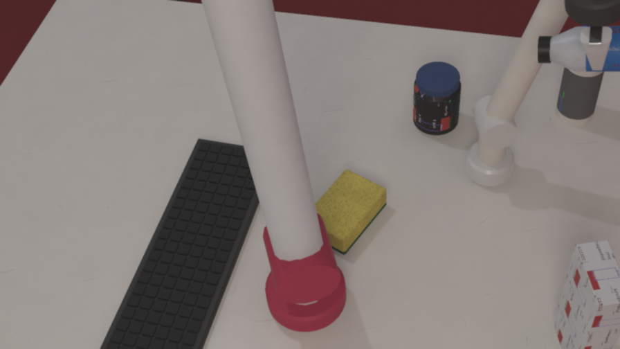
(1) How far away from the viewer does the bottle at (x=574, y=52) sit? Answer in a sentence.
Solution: The estimated depth of the bottle at (x=574, y=52) from the camera is 95 cm.
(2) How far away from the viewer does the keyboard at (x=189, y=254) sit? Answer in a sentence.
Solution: The estimated depth of the keyboard at (x=189, y=254) from the camera is 124 cm.
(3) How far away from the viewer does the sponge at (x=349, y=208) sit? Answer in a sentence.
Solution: The estimated depth of the sponge at (x=349, y=208) from the camera is 125 cm.
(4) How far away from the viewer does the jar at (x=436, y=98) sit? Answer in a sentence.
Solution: The estimated depth of the jar at (x=436, y=98) from the camera is 131 cm.
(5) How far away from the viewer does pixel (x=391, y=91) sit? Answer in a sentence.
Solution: The estimated depth of pixel (x=391, y=91) from the camera is 144 cm.
